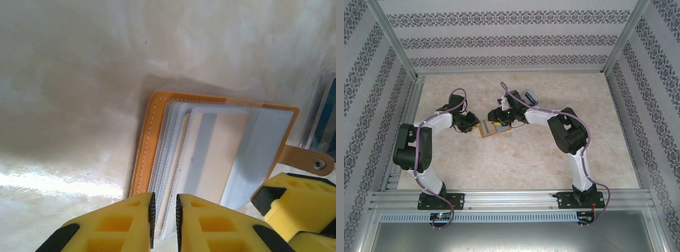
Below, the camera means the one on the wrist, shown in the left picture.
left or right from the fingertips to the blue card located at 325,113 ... right
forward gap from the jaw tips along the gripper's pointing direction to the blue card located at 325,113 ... 13.3 cm
